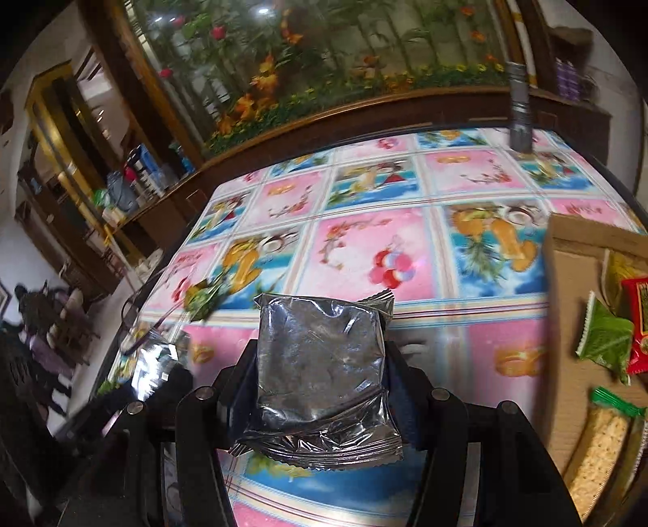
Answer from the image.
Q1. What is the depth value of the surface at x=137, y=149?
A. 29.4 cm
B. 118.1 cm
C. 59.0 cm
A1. B.

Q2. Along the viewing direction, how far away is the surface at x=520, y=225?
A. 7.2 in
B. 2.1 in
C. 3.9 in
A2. A.

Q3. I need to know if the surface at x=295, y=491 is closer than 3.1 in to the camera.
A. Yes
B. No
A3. B.

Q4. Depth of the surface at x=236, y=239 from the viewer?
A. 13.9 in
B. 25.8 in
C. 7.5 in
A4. A.

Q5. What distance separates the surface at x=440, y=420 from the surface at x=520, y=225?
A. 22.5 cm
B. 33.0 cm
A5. A.

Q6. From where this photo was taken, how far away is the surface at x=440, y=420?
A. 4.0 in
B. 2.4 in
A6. B.

